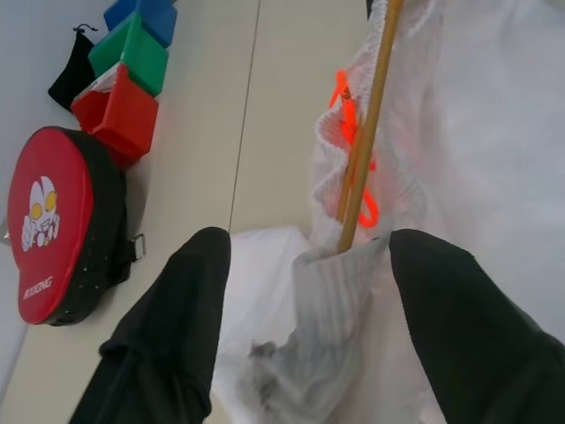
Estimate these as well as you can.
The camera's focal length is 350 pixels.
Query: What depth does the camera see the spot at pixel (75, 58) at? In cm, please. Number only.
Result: 67.3
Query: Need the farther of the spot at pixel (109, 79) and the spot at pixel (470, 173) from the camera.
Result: spot at pixel (109, 79)
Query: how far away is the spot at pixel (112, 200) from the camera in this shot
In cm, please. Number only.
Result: 41.1
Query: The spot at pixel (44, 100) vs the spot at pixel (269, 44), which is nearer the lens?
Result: spot at pixel (269, 44)
